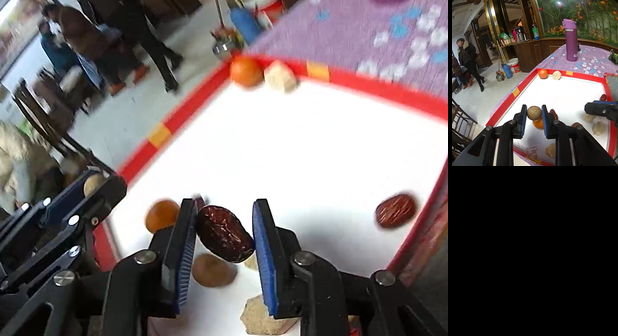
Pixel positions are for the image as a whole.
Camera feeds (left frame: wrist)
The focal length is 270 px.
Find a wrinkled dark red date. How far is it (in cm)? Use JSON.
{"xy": [225, 239], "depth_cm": 10.6}
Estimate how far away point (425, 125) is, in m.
0.151
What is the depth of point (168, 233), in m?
0.091
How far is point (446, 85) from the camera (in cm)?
16.0
